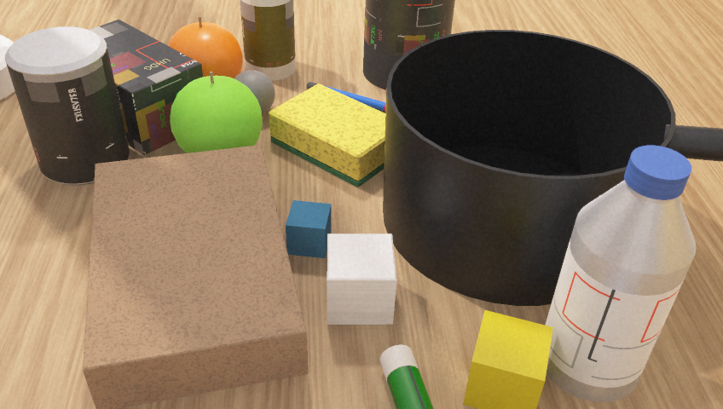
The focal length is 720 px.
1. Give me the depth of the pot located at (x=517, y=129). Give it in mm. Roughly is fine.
Approx. 635 millimeters.
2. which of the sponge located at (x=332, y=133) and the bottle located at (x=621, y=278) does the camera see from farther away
The sponge.
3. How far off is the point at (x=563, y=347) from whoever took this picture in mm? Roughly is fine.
Approx. 434 millimeters.
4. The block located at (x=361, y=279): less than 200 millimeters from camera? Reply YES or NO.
NO.
